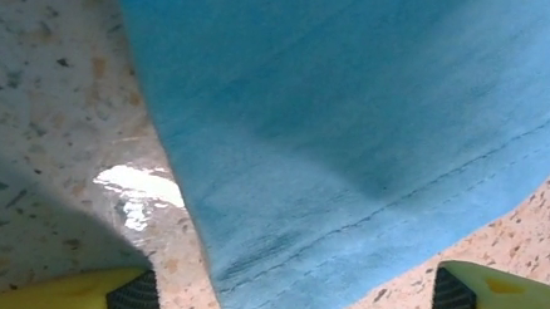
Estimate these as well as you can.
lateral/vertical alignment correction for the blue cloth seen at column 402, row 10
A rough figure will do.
right: 2 cm, up: 5 cm
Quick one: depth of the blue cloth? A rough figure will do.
~8 cm
